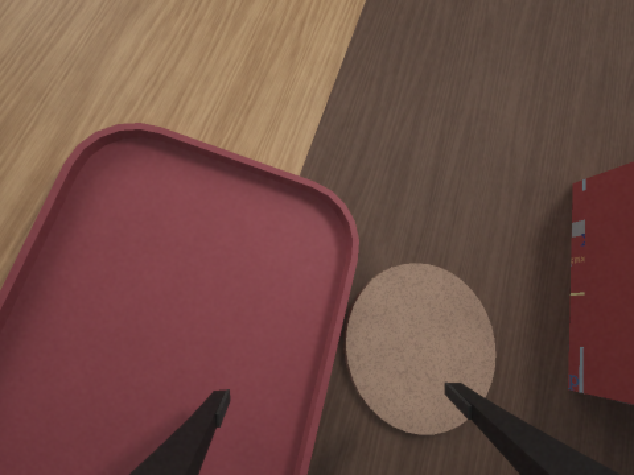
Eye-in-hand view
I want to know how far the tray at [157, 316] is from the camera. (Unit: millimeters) Roughly 173 mm.
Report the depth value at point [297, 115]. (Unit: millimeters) I'd say 222 mm.
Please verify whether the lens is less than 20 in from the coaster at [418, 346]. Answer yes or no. yes
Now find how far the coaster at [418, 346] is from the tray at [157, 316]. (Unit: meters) The distance is about 0.15 m.
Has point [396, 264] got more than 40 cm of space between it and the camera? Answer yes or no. no
